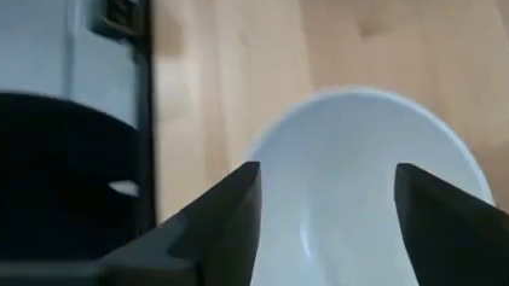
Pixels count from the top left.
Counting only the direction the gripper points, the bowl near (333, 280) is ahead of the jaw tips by 4.8 inches.
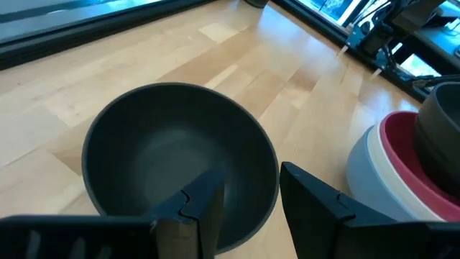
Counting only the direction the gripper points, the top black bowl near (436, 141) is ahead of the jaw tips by 4.0 inches.
